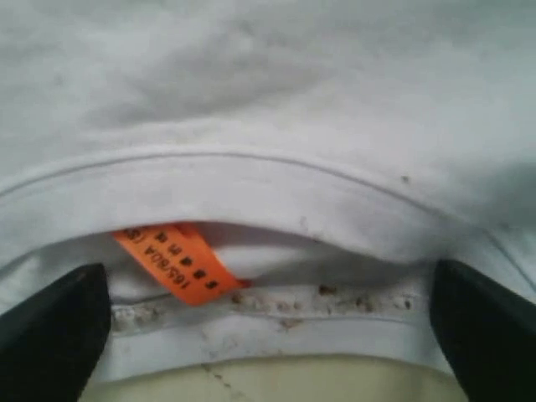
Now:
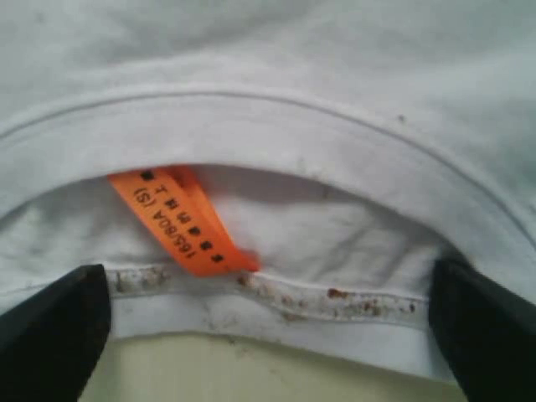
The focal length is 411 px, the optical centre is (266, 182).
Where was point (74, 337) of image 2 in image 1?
on the gripper
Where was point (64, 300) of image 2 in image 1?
on the gripper
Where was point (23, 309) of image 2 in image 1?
on the gripper
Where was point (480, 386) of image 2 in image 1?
on the gripper
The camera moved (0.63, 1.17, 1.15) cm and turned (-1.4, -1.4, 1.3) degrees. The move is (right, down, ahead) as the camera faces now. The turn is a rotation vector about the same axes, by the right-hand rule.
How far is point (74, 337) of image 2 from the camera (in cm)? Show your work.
Same point in image 1: it moves with the camera, so can't triangulate
Depth by eye ≈ 10.0 cm
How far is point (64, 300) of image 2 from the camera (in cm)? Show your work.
Same point in image 1: it moves with the camera, so can't triangulate
Depth by eye ≈ 9.6 cm
